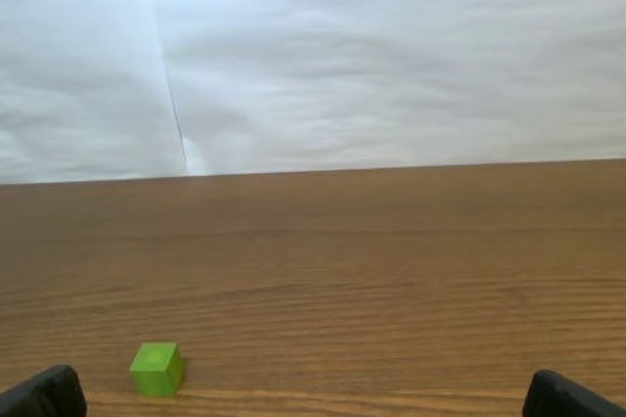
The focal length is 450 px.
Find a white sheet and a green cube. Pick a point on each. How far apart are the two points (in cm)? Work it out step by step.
White sheet: pixel (15, 94), depth ≈ 61.2 cm
Green cube: pixel (157, 367), depth ≈ 30.8 cm
Offset in the image plane ≈ 41.6 cm
Depth offset = 61.2 - 30.8 = 30.4 cm
Straight-line distance = sqrt(offset in the image plane^2 + depth offset^2) = sqrt(41.6^2 + 30.4^2) = 51.5 cm
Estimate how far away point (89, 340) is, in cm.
37.5
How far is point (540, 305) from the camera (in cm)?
36.8
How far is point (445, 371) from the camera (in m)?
0.32
